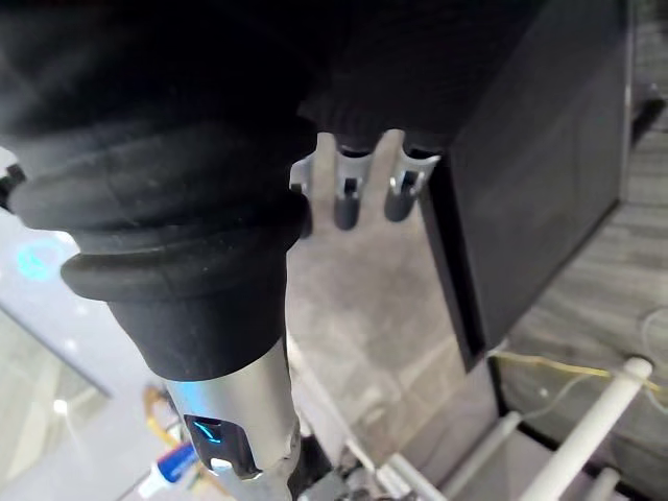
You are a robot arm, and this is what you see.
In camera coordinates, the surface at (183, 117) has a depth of 0.048 m.
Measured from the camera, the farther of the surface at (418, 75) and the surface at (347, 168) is the surface at (347, 168).
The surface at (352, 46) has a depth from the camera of 0.067 m.
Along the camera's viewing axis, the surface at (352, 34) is 0.065 m out.
